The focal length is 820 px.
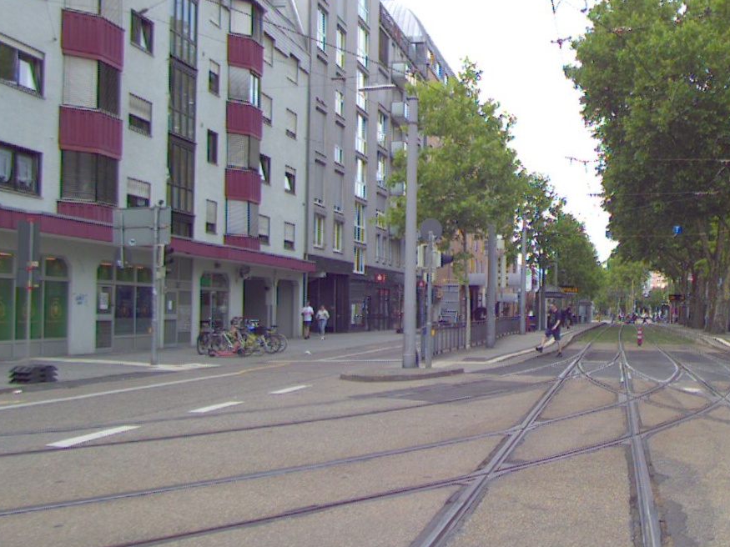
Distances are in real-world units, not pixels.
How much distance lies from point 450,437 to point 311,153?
3879 centimetres

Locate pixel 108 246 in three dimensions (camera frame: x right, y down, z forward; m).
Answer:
(-8.29, -0.84, 28.55)

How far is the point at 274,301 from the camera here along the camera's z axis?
44902mm

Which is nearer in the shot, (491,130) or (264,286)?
(491,130)

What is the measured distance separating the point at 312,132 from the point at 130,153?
60.6 feet

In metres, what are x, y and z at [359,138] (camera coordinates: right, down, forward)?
(-0.17, -8.65, 55.85)

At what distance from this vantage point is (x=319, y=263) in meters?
47.9

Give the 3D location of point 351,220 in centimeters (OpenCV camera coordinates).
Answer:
(-71, -329, 5387)

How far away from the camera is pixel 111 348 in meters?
26.0

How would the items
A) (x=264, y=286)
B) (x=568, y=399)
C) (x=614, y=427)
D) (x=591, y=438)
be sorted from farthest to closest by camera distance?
1. (x=264, y=286)
2. (x=568, y=399)
3. (x=614, y=427)
4. (x=591, y=438)

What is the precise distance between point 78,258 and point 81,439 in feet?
62.7

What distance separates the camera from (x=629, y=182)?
45.4 metres

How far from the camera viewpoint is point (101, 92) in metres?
27.4

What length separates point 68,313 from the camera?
2653cm

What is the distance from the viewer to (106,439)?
29.2 feet

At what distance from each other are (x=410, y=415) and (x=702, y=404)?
471 cm

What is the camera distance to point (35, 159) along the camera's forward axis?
2519 cm

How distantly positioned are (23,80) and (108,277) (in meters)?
6.48

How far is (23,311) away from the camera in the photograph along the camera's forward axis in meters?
24.8

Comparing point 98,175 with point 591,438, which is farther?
point 98,175

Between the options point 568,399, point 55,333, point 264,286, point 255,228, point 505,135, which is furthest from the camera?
point 264,286

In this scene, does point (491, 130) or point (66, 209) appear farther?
point (491, 130)

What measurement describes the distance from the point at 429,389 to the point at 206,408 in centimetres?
426
